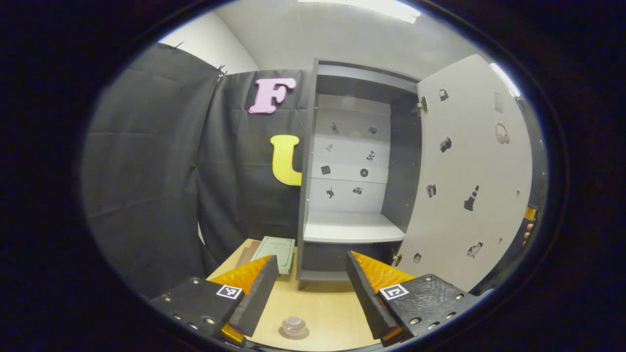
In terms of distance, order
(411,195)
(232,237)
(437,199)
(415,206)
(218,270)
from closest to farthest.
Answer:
(437,199)
(415,206)
(411,195)
(218,270)
(232,237)

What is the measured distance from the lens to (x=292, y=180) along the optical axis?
84.0 centimetres

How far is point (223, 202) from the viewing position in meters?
0.84

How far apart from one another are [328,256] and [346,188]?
1.146ft

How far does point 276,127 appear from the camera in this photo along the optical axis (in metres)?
0.86

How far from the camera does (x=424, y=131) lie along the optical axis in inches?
14.40

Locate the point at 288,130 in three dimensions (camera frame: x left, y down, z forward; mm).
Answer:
(140, -322, 865)

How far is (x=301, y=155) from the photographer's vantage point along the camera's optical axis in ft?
2.78

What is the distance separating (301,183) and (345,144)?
0.38 meters

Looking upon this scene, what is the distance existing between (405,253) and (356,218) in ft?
0.88

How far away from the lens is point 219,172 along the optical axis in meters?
0.83

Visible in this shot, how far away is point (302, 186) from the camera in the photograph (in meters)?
0.39

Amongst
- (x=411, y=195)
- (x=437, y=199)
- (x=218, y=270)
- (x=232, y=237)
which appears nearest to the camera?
(x=437, y=199)

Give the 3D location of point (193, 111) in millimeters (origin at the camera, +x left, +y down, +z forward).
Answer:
(757, -491, 692)

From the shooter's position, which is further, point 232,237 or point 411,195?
point 232,237

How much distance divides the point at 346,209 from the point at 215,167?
0.80 m

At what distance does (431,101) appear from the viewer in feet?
0.98

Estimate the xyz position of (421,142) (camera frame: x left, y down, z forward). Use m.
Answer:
(-0.340, -0.130, 0.386)

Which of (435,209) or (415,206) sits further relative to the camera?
(415,206)

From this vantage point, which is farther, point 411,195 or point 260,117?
point 260,117

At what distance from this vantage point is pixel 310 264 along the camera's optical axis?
53.4 cm

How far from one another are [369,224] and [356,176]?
0.25 m

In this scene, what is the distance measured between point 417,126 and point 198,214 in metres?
1.26
